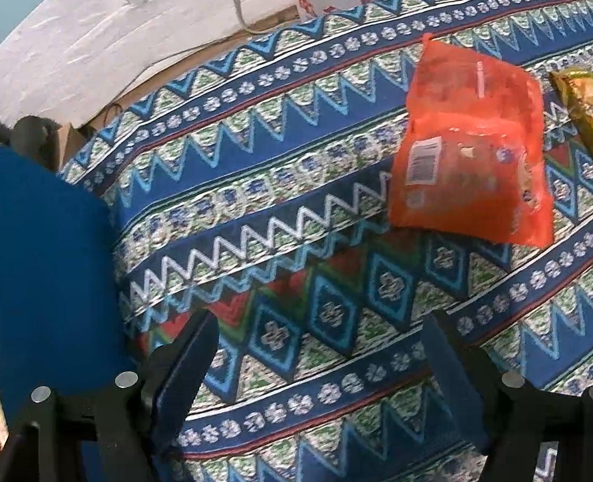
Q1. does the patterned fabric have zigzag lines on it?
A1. yes, it does

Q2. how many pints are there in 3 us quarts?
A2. there are 6 us pints in 3 us quarts.

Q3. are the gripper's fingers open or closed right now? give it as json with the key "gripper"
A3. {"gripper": "open"}

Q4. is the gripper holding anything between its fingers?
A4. no, it's empty

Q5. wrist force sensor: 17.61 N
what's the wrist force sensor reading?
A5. the wrist force sensor reads 17.61 N.

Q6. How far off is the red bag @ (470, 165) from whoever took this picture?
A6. About 16.3 centimetres

